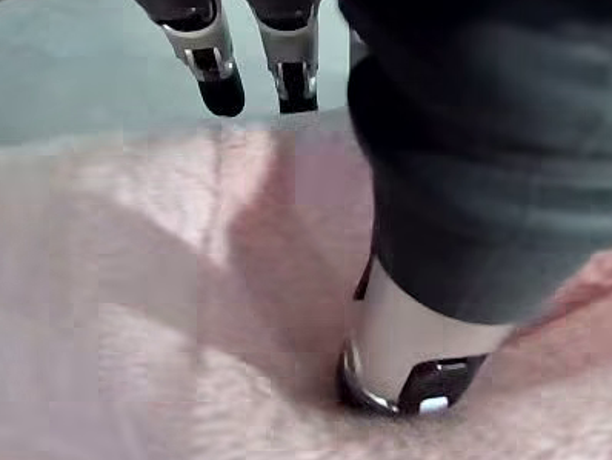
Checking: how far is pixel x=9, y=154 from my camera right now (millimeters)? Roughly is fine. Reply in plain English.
From the viewpoint of this photo, pixel x=9, y=154 is 146 mm away.
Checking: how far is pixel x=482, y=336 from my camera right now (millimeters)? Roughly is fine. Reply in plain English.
From the viewpoint of this photo, pixel x=482, y=336 is 74 mm away.
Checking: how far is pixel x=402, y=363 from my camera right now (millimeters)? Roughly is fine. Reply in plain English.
From the viewpoint of this photo, pixel x=402, y=363 is 76 mm away.
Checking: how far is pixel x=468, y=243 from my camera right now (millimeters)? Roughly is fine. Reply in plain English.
From the viewpoint of this photo, pixel x=468, y=243 is 61 mm away.
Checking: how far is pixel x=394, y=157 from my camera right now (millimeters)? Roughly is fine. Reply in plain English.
From the viewpoint of this photo, pixel x=394, y=157 is 60 mm away.
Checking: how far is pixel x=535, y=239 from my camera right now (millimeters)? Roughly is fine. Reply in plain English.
From the viewpoint of this photo, pixel x=535, y=239 is 58 mm away.
